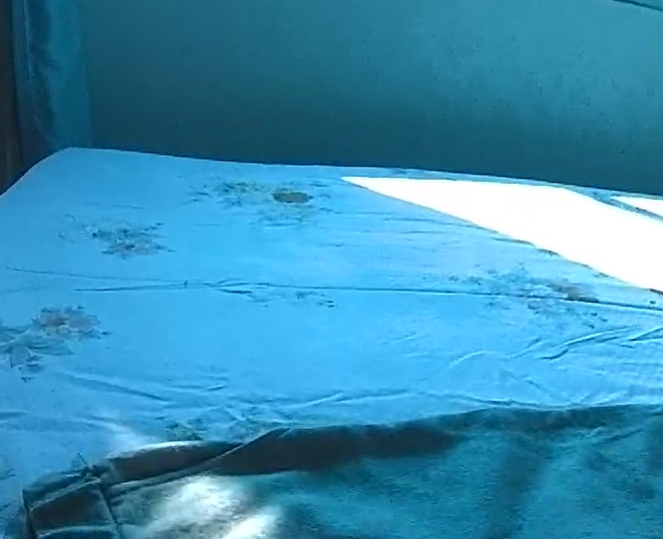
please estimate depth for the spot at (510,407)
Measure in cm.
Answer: 53.5 centimetres
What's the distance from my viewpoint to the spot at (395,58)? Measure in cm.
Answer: 169.1 centimetres
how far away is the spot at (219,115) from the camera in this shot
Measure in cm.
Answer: 168.0 centimetres
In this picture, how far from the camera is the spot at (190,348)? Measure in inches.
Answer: 24.9 inches
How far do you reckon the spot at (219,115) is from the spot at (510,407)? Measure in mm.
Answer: 1288 millimetres
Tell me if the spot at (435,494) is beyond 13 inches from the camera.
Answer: Yes
